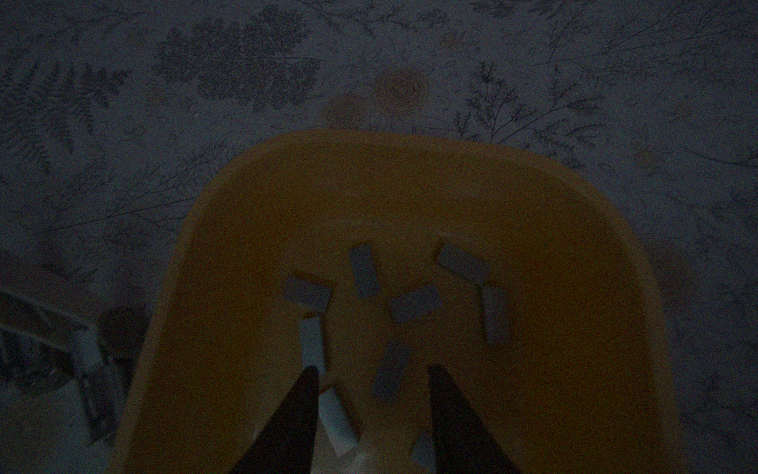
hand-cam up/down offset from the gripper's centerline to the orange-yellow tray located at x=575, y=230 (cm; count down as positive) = -4.2
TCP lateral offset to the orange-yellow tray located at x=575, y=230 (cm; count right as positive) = 7.8
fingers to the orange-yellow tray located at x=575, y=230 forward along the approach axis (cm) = 2.8
